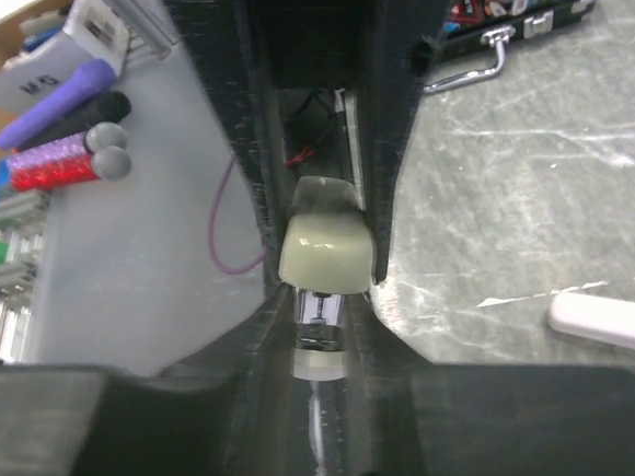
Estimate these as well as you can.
Query: What distance separates the white bar @ (622, 323) from the camera? Reply in plain English.
Result: The camera is 31.1 cm from the white bar @ (622, 323).
Query: Tell me the distance from the camera to pixel (356, 205). Reply in plain English.
Result: 15.8 cm, roughly.
Query: Out of pixel (175, 93) and pixel (576, 23), which one is the farther away? Reply in plain English.
Result: Pixel (175, 93), it's more distant.
Query: What's the range from the camera to pixel (551, 215)? Reply in plain English.
Result: Depth: 40.1 cm.
